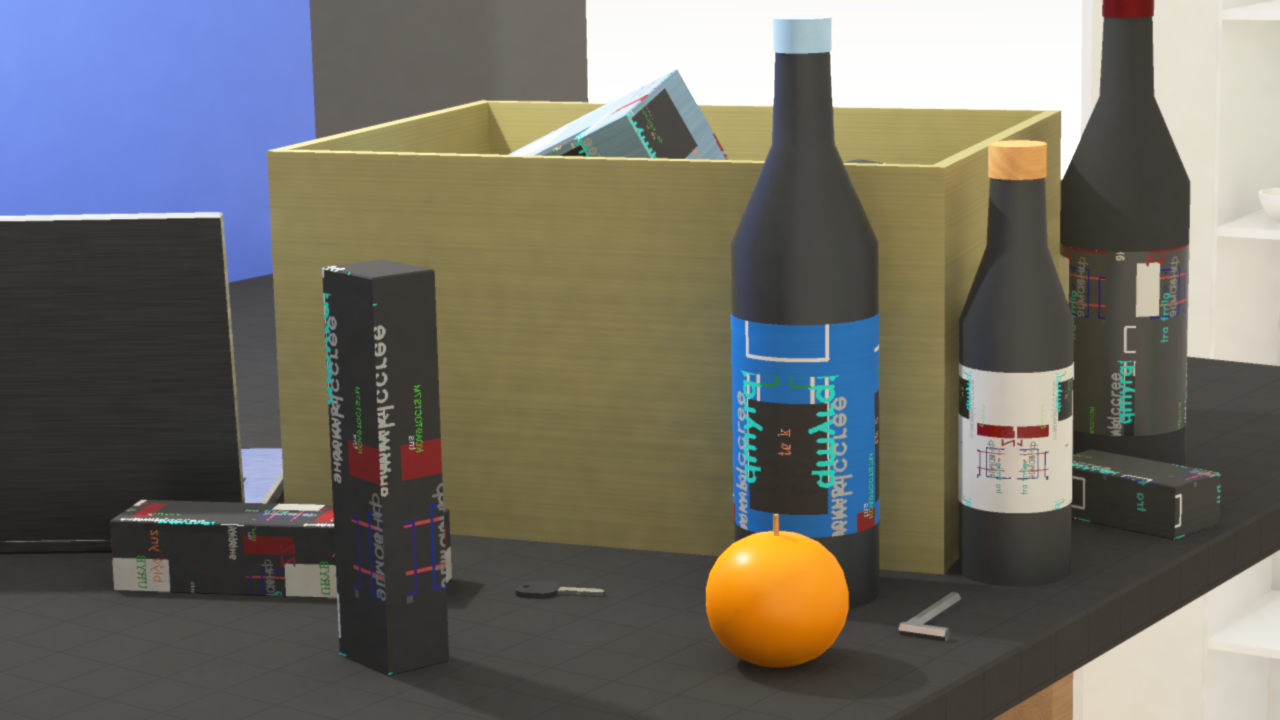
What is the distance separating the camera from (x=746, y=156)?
5.489 feet

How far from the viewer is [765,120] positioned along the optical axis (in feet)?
5.458

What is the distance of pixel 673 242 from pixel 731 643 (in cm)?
27.1

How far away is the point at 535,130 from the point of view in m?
1.723

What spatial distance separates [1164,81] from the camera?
114.82 inches

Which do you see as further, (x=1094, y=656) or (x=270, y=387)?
(x=270, y=387)

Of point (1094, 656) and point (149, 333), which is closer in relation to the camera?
point (1094, 656)

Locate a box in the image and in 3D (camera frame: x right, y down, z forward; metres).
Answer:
(1143, 495), at (0.284, 0.076, 1.437)

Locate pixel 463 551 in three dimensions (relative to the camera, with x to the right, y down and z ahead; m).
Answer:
(-0.099, 0.108, 1.436)

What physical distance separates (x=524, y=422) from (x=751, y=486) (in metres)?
0.185

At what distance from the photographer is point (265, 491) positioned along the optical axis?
5.027 feet

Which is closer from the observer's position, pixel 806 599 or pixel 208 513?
pixel 806 599

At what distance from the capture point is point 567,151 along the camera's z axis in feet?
4.830

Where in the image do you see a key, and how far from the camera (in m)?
[551,590], 1.345 m

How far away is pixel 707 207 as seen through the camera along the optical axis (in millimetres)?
1378

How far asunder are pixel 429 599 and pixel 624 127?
349mm

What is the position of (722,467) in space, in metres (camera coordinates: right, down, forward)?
(0.045, 0.059, 1.404)

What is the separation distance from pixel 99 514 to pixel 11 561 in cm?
5.5

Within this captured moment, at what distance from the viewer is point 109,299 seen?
4.593 feet
